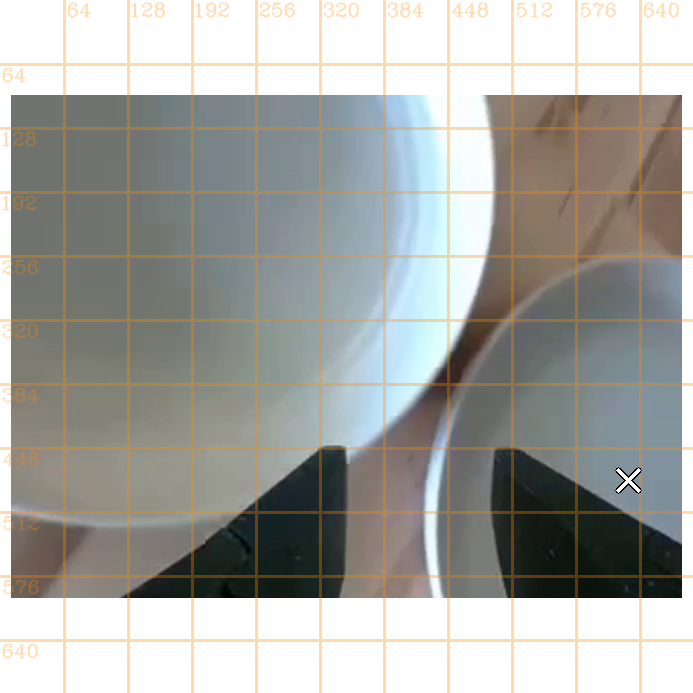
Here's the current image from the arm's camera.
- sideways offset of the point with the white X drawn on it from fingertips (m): right: 0.093
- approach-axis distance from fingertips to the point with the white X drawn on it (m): 0.131
